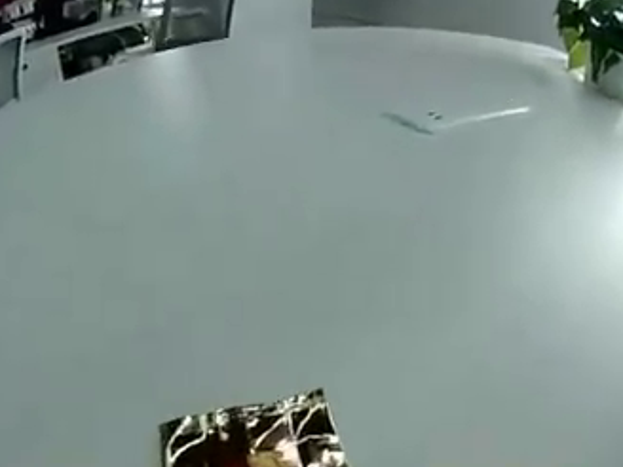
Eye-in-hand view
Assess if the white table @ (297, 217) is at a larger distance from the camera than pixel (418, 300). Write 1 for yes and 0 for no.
1
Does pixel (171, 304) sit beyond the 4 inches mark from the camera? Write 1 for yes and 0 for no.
1
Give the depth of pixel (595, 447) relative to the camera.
I'd estimate 0.117 meters.
